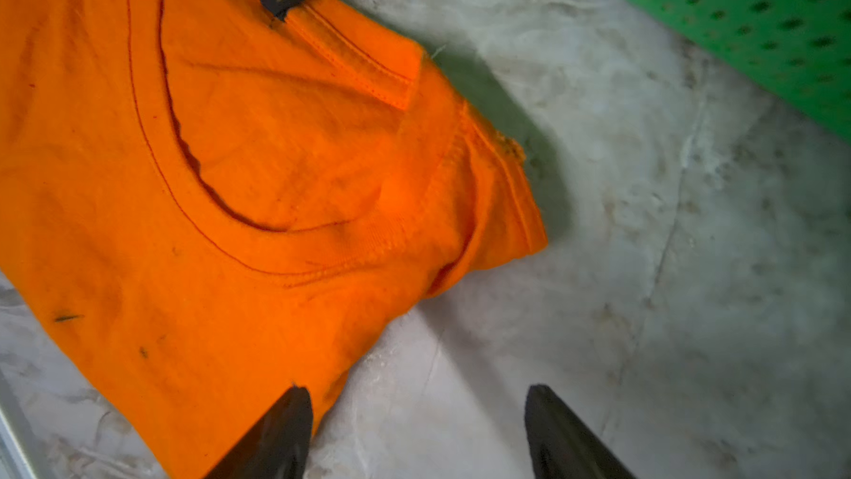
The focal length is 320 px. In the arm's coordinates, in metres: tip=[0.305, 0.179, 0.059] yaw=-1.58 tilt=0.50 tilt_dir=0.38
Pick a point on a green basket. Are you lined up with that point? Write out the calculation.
Green basket: at (776, 3)
Spot straight below the gripper: (442, 346)
Gap right in the picture ≈ 0.082 m
Gap up in the picture ≈ 0.098 m
Picture right, in the arm's axes = (cos(yaw), sin(yaw)) = (cos(-1.58), sin(-1.58)) = (-0.009, -1.000)
Picture up, in the arm's axes = (-sin(yaw), cos(yaw)) = (1.000, -0.009)
Move = gap right * picture right + gap up * picture up = 0.082 * (-0.009, -1.000) + 0.098 * (1.000, -0.009) = (0.097, -0.083) m
New position = tip + move = (0.305, 0.179) + (0.097, -0.083) = (0.402, 0.096) m
Distance to move = sqrt(0.097^2 + (-0.083)^2) = 0.128 m
Lined up (within 0.02 m)? 0.128 >= 0.02, so no
